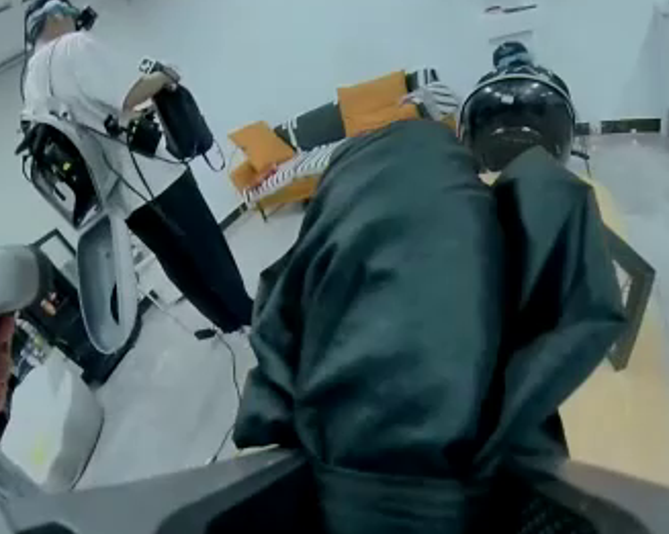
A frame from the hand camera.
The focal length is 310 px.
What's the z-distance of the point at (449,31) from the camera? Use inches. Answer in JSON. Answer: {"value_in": 64.0}
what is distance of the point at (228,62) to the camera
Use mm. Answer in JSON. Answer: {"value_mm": 2470}
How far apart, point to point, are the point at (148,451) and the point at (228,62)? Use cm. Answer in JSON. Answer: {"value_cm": 283.4}
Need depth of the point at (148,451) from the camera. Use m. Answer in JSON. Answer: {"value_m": 1.297}
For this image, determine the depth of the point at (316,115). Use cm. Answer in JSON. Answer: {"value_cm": 244.6}
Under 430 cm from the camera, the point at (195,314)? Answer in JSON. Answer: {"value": true}
